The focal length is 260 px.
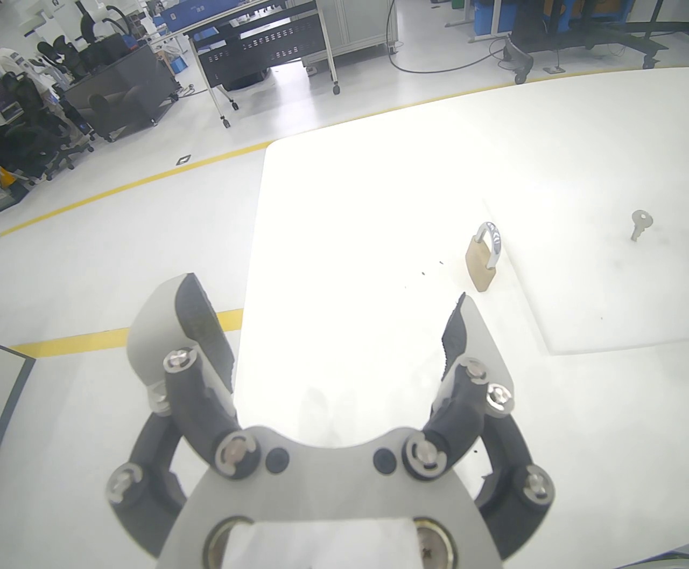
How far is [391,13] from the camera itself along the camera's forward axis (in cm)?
234.5

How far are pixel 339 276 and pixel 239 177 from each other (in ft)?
6.308

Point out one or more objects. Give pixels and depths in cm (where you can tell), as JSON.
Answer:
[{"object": "padlock", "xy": [483, 259], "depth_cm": 22.8}, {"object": "key", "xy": [639, 222]}]

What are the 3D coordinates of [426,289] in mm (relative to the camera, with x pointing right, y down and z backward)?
(96, 5, -265)

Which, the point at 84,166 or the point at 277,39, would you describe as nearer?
the point at 277,39

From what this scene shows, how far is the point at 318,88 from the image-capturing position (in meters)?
2.479

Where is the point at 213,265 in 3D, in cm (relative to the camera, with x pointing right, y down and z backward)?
(-68.4, -10.5, -144.7)

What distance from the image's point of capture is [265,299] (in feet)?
1.010

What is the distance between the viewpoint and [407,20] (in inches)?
128.67

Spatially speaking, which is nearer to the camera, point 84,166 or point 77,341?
point 77,341

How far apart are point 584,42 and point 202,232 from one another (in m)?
3.079

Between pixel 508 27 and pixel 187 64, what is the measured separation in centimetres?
522.8

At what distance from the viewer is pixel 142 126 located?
324.4 centimetres

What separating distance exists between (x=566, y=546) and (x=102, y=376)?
168.3 centimetres

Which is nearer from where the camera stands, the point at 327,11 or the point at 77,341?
the point at 77,341

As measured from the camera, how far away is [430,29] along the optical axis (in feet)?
9.250

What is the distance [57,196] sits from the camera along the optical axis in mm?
2668

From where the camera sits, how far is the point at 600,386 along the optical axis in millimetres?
185
